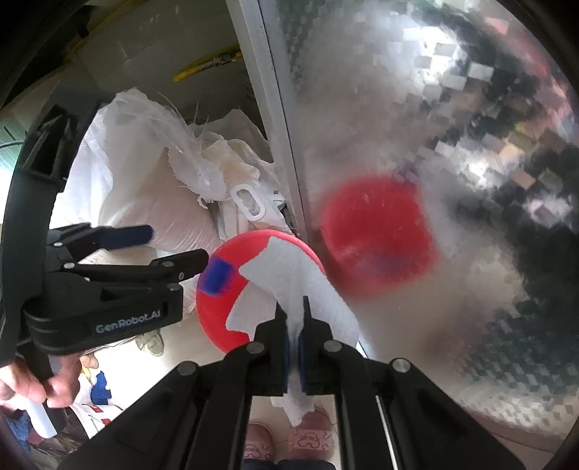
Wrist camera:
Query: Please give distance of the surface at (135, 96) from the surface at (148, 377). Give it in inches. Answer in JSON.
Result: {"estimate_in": 29.7}
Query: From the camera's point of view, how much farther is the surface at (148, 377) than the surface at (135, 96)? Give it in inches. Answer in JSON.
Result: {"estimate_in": 13.6}
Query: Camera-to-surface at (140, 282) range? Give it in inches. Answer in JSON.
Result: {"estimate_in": 3.8}
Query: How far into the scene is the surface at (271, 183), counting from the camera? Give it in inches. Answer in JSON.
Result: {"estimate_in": 14.4}
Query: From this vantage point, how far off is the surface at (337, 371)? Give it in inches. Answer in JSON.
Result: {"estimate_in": 2.6}
